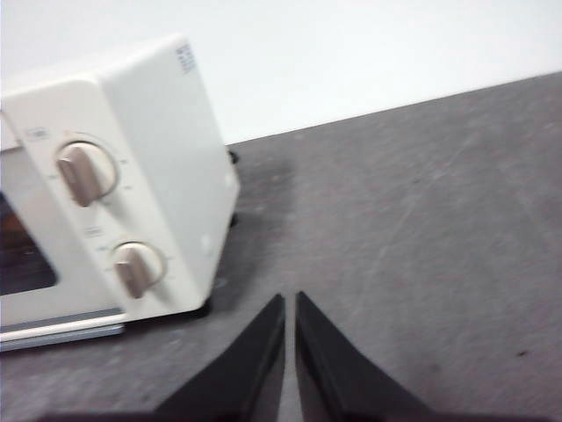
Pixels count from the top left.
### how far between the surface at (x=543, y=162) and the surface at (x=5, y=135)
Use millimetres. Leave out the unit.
472

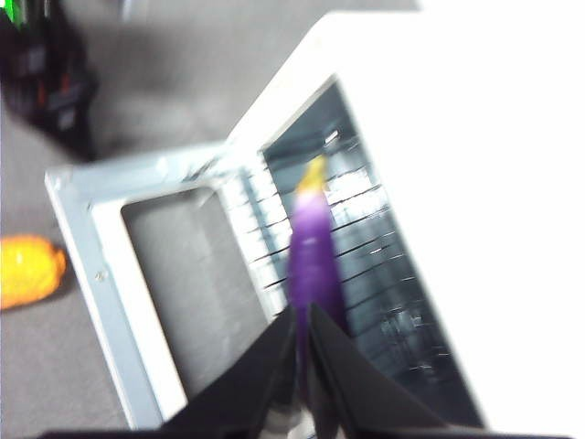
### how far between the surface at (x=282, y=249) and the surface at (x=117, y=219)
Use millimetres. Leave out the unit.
144

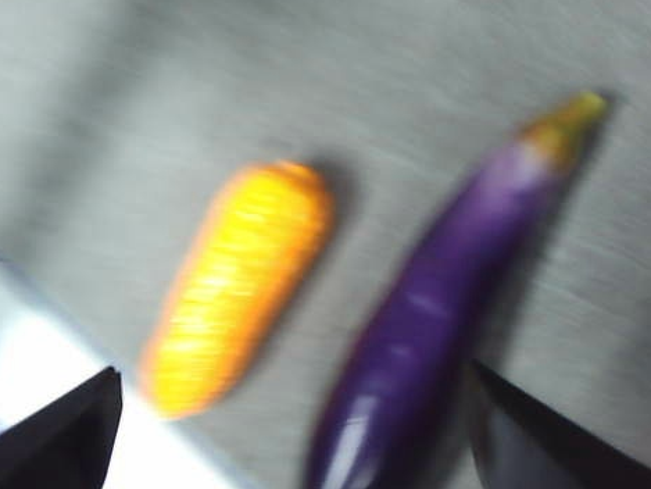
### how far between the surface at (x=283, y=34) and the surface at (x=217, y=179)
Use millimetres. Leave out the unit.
84

